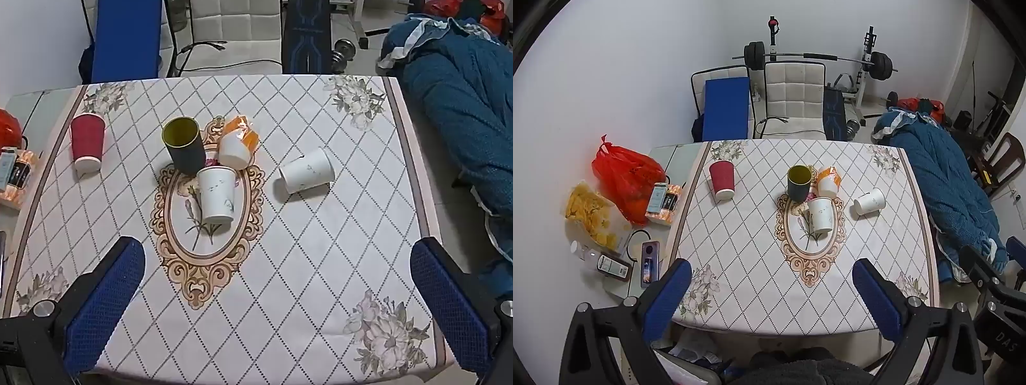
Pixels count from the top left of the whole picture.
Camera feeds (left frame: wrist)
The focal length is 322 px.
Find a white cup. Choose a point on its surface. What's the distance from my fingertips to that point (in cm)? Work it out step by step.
Where the fingertips would meet: pixel (279, 235), depth ≈ 12.9 cm
White cup: pixel (218, 193), depth ≈ 55.4 cm
Forward = object depth - fingertip depth = 55.4 - 12.9 = 42.5 cm
Right of the fingertips ≈ -10.4 cm
Down from the fingertips ≈ 4.4 cm
Distance = √(forward² + right² + down²) = √(42.5² + (-10.4)² + 4.4²) = 44.0 cm
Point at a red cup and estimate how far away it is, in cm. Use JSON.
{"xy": [88, 141], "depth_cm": 61.4}
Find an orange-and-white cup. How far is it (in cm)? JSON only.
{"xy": [239, 142], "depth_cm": 61.5}
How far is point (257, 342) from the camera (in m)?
0.456
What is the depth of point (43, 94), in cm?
80.4
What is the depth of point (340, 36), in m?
2.209
